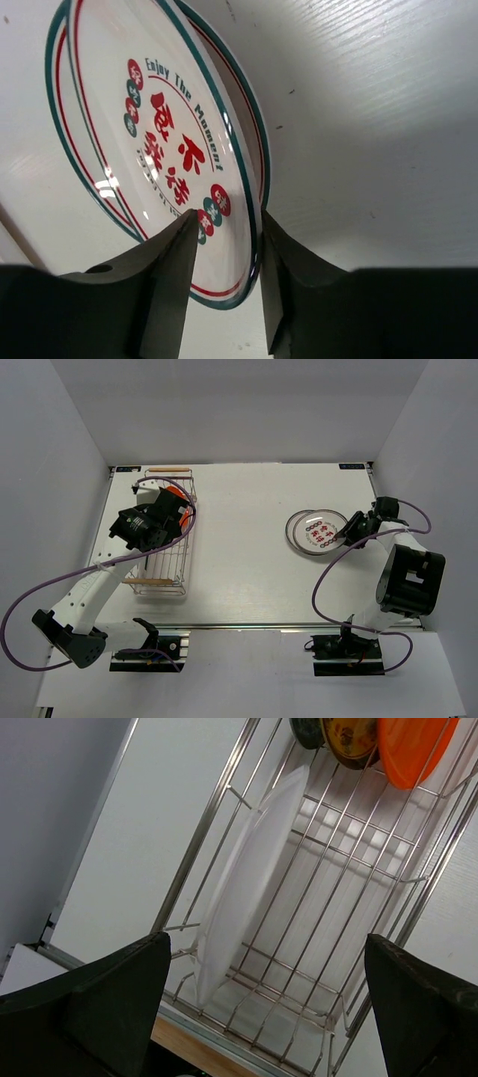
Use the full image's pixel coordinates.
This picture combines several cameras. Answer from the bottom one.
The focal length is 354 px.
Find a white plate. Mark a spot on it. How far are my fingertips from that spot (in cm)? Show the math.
Where the fingertips would meet: pixel (265, 941), depth ≈ 14.9 cm
White plate: pixel (254, 876), depth ≈ 18.7 cm
Forward = object depth - fingertip depth = 18.7 - 14.9 = 3.8 cm
Right of the fingertips ≈ -0.7 cm
Down from the fingertips ≈ -3.0 cm
Total distance = √(forward² + right² + down²) = √(3.8² + (-0.7)² + (-3.0)²) = 4.9 cm
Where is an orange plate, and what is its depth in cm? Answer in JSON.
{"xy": [420, 727], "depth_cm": 33.8}
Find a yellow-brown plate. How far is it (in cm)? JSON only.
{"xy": [352, 718], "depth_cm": 31.3}
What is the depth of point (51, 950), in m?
0.46
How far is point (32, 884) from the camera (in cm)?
44.6
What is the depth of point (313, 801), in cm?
34.9
